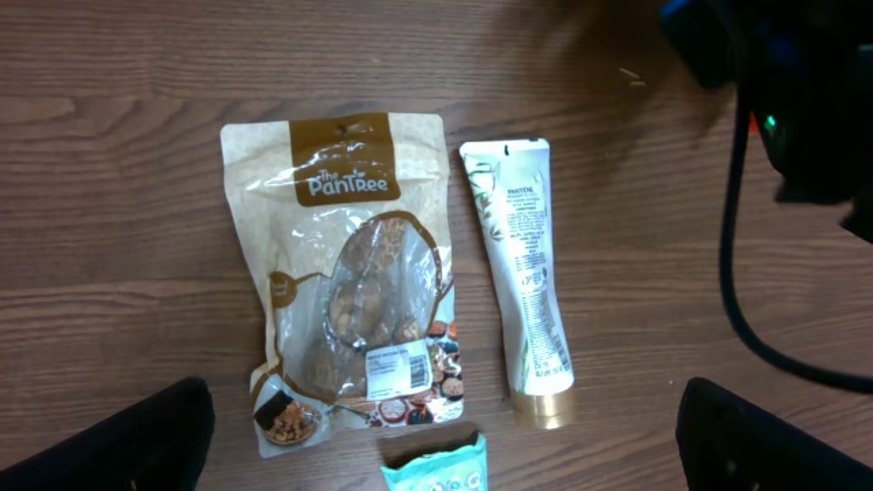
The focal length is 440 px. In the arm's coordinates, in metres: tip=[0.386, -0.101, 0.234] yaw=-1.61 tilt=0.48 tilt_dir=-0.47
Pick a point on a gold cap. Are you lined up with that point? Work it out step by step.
Gold cap: at (543, 411)
Going straight down, the gripper lands at: (370, 286)
Offset right in the picture ≈ 0.119 m
Offset up in the picture ≈ -0.086 m
Picture right, in the arm's axes = (cos(yaw), sin(yaw)) = (cos(-1.61), sin(-1.61)) = (-0.039, -0.999)
Picture up, in the arm's axes = (-sin(yaw), cos(yaw)) = (0.999, -0.039)
Move = offset right × picture right + offset up × picture up = 0.119 × (-0.039, -0.999) + (-0.086) × (0.999, -0.039) = (-0.091, -0.116) m
New position = tip + move = (0.386, -0.101) + (-0.091, -0.116) = (0.295, -0.217) m
Length of the move = √((-0.091)² + (-0.116)²) = 0.147 m
Lined up (within 0.02 m)? 0.147 ≥ 0.02, so no
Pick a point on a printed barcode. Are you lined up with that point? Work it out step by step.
Printed barcode: at (419, 381)
Going straight down, the gripper lands at: (370, 286)
Offset right in the picture ≈ 0.036 m
Offset up in the picture ≈ -0.069 m
Picture right, in the arm's axes = (cos(yaw), sin(yaw)) = (cos(-1.61), sin(-1.61)) = (-0.039, -0.999)
Picture up, in the arm's axes = (-sin(yaw), cos(yaw)) = (0.999, -0.039)
Move = offset right × picture right + offset up × picture up = 0.036 × (-0.039, -0.999) + (-0.069) × (0.999, -0.039) = (-0.070, -0.033) m
New position = tip + move = (0.386, -0.101) + (-0.070, -0.033) = (0.316, -0.134) m
Length of the move = √((-0.070)² + (-0.033)²) = 0.077 m
Lined up (within 0.02 m)? 0.077 ≥ 0.02, so no
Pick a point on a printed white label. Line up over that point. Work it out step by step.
Printed white label: at (398, 363)
Going straight down, the gripper lands at: (370, 286)
Offset right in the picture ≈ 0.020 m
Offset up in the picture ≈ -0.054 m
Picture right, in the arm's axes = (cos(yaw), sin(yaw)) = (cos(-1.61), sin(-1.61)) = (-0.039, -0.999)
Picture up, in the arm's axes = (-sin(yaw), cos(yaw)) = (0.999, -0.039)
Move = offset right × picture right + offset up × picture up = 0.020 × (-0.039, -0.999) + (-0.054) × (0.999, -0.039) = (-0.055, -0.018) m
New position = tip + move = (0.386, -0.101) + (-0.055, -0.018) = (0.331, -0.119) m
Length of the move = √((-0.055)² + (-0.018)²) = 0.058 m
Lined up before the move (within 0.02 m)? 0.058 ≥ 0.02, so no
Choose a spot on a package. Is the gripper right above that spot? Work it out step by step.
Package: at (337, 182)
Going straight down, the gripper lands at: (370, 286)
Offset right in the picture ≈ -0.023 m
Offset up in the picture ≈ 0.071 m
Picture right, in the arm's axes = (cos(yaw), sin(yaw)) = (cos(-1.61), sin(-1.61)) = (-0.039, -0.999)
Picture up, in the arm's axes = (-sin(yaw), cos(yaw)) = (0.999, -0.039)
Move = offset right × picture right + offset up × picture up = -0.023 × (-0.039, -0.999) + 0.071 × (0.999, -0.039) = (0.072, 0.020) m
New position = tip + move = (0.386, -0.101) + (0.072, 0.020) = (0.458, -0.081) m
Length of the move = √(0.072² + 0.020²) = 0.075 m
Lined up (within 0.02 m)? 0.075 ≥ 0.02, so no
